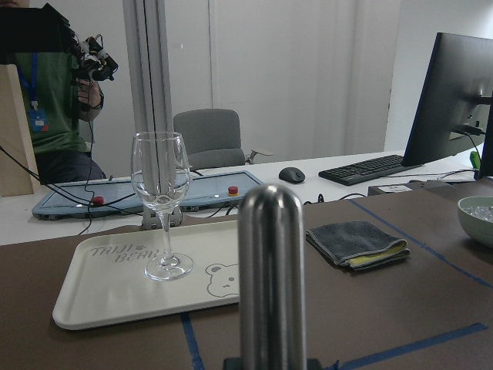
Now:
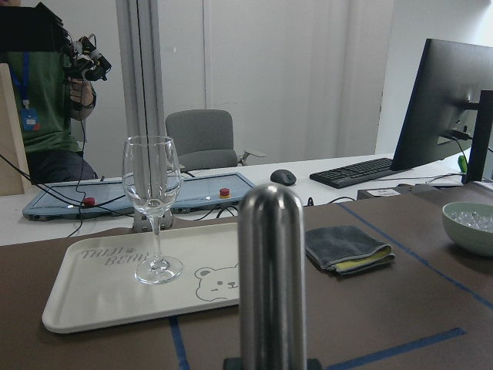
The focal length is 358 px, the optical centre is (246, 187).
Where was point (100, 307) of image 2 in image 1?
[111, 303]
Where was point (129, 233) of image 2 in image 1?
[139, 231]
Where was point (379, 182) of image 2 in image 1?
[390, 179]
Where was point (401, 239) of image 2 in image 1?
[415, 234]
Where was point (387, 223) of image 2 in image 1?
[400, 218]
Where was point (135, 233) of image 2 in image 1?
[144, 231]
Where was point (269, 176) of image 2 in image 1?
[278, 174]
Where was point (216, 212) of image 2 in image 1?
[225, 210]
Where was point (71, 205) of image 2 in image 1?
[80, 204]
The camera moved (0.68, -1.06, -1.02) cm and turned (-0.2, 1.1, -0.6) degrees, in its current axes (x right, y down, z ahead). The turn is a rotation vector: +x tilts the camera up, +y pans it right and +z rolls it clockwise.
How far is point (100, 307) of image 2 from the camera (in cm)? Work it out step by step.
Same point in image 1: (111, 303)
Lens distortion: small
With the camera's turn undone = (111, 303) rotated by (0.2, -1.1, 0.6) degrees = (102, 301)
Parallax in y = 301 − 307 = -6 px, too small to triangulate
Depth by eye ≈ 50.4 cm
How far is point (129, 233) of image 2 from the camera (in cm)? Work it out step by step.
Same point in image 1: (139, 231)
Lens distortion: small
With the camera's turn undone = (139, 231) rotated by (0.2, -1.1, 0.6) degrees = (131, 229)
Parallax in y = 229 − 233 = -4 px, too small to triangulate
Depth by eye ≈ 70.8 cm
